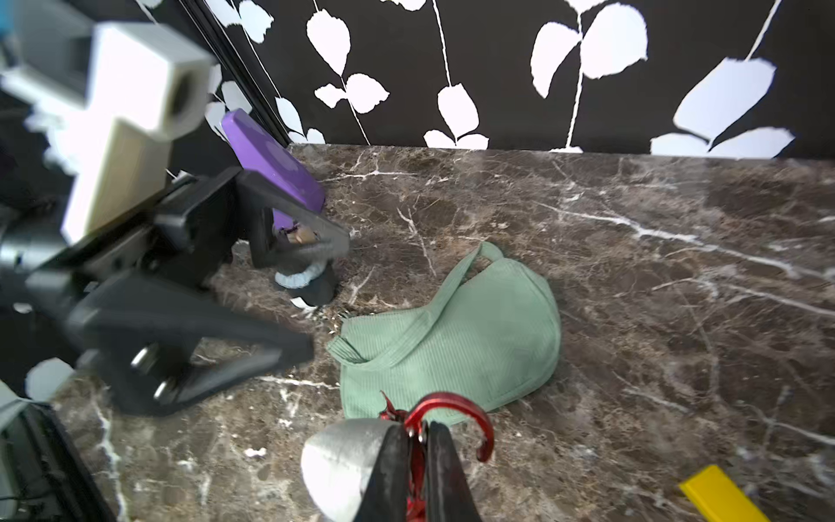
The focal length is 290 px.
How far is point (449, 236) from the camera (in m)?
0.457
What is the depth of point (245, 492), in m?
0.333
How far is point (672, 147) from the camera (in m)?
0.418
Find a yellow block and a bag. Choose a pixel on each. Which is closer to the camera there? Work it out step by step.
Yellow block: pixel (720, 501), depth ≈ 21.7 cm
Bag: pixel (474, 345), depth ≈ 32.2 cm
Depths: 21.7 < 32.2
Answer: yellow block
